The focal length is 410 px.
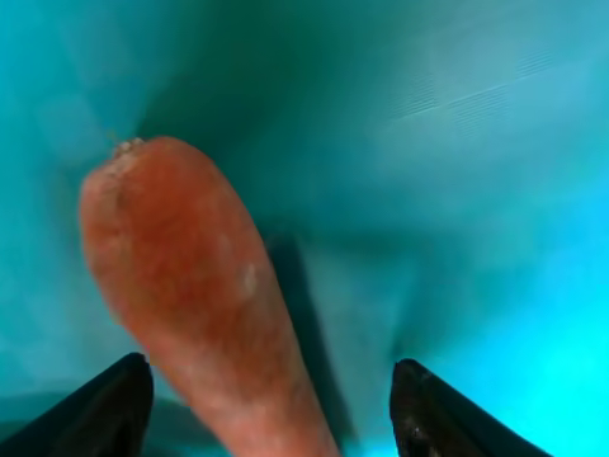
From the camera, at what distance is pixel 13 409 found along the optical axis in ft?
0.356

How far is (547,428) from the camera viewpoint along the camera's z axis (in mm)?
114

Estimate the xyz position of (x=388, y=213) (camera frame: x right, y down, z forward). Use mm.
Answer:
(17, -3, 87)

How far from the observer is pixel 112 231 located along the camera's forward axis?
0.195 ft

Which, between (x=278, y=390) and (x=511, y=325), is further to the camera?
(x=511, y=325)

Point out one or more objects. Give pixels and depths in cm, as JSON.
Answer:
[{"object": "small orange carrot", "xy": [197, 292], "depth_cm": 6.4}]

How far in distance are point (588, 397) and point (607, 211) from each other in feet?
0.170

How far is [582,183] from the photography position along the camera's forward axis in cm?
8.6

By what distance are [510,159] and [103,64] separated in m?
0.080

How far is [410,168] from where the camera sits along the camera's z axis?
84mm

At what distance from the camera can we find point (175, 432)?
112mm

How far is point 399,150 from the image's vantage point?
3.23 inches

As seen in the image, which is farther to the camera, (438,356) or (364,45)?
(438,356)

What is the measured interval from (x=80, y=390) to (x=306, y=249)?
2.01 inches

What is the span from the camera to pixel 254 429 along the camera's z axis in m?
0.078

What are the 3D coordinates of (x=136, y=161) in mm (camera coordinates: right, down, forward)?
(-25, -10, 60)

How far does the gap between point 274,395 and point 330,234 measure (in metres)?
0.034
